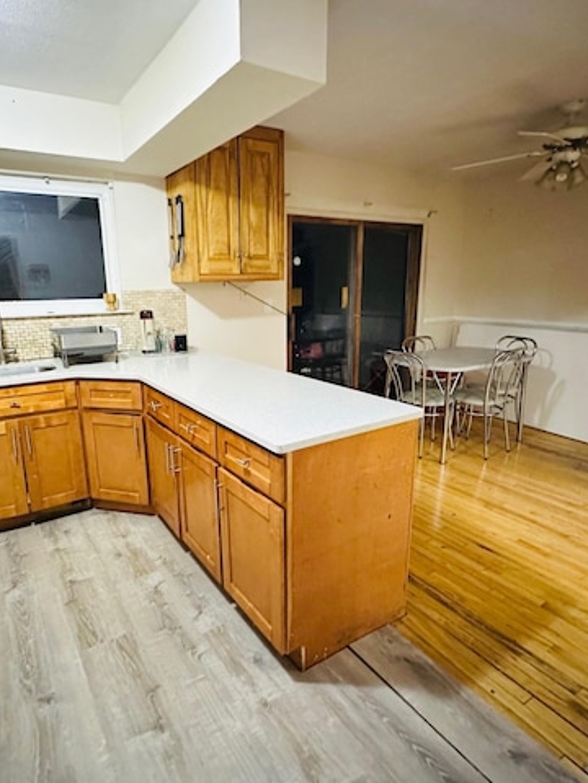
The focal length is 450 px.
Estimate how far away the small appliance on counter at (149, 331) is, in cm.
330.7
